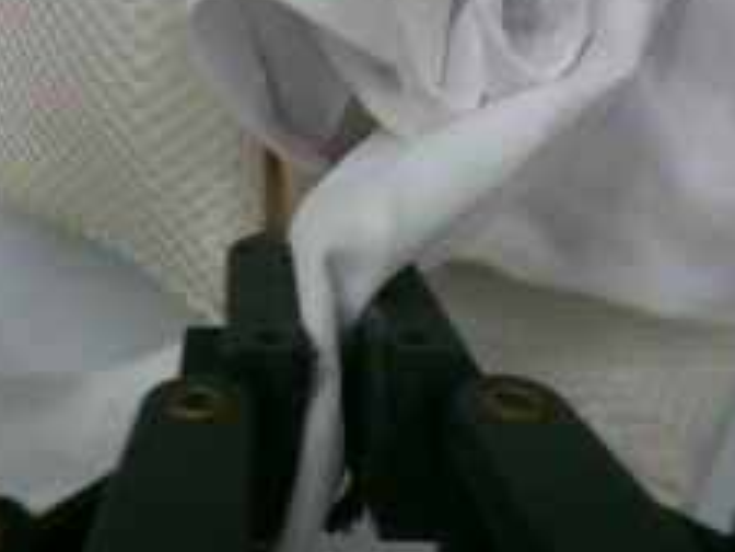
Estimate depth: point (93,149). Report lengths in centimetres. Digits only.
Answer:
15.1
Report the depth value at point (510,300). Report lengths in centimetres. Digits only.
Answer:
17.4
Is point (418,392) less than 10 centimetres out from the lens? Return a boolean.
Answer:
True
Work out how far point (57,415) is from the camera's viewpoint. Report lengths in centimetres. Digits only.
Answer:
17.0
Determine whether point (339,116) is positioned at a distance of less than 6 centimetres from the camera. Return a boolean.
Answer:
False
Under 40 centimetres from the camera, point (73,310)? Return a boolean.
Answer:
True
Tell me the distance between the camera and point (303,64). Report lengths in centimetres. Digits only.
Answer:
10.9
how far apart point (303,64) and point (510,300)
Report lengths in centimetres. Digits only.
Answer:
8.7
